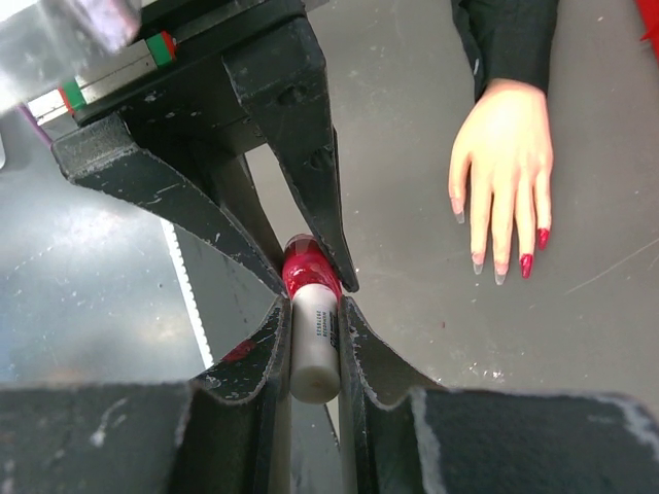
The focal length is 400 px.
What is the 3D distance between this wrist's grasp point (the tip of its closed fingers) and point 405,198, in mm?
291

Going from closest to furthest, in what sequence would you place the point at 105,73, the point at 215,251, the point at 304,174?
1. the point at 105,73
2. the point at 304,174
3. the point at 215,251

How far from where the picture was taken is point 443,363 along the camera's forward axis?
408 mm

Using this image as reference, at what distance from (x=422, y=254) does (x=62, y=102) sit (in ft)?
1.17

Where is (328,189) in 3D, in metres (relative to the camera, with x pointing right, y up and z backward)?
(0.000, 0.021, -0.139)

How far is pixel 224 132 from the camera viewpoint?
0.467 ft

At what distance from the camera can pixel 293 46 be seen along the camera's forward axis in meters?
0.09

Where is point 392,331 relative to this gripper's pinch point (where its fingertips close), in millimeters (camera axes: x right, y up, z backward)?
(70, -65, -272)

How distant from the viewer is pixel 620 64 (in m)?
0.36

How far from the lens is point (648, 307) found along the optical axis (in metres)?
0.36

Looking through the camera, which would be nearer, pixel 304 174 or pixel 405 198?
pixel 304 174

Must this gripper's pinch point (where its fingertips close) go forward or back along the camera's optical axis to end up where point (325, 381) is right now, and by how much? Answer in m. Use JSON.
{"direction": "back", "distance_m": 0.038}

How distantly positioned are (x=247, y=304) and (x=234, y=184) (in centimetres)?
32.2

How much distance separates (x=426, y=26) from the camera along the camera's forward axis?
411mm

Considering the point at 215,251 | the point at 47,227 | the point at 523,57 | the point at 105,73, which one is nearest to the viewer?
the point at 105,73

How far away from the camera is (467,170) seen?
0.38m

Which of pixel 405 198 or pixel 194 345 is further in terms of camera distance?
pixel 194 345

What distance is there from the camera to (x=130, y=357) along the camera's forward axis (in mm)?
506

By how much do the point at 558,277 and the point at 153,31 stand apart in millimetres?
392

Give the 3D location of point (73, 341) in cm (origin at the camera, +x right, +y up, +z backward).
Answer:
(-34.0, -12.1, -53.0)

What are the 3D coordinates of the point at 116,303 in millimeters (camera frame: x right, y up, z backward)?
(-271, -67, -511)

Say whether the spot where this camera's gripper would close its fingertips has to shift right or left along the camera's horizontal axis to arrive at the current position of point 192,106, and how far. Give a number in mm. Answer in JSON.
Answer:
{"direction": "left", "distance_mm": 34}

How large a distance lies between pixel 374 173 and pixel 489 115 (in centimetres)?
12.4

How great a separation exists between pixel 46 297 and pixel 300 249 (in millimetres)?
532

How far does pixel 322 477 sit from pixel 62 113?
1.464 ft

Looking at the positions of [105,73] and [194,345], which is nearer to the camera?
[105,73]

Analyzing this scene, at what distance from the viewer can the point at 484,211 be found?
0.37m
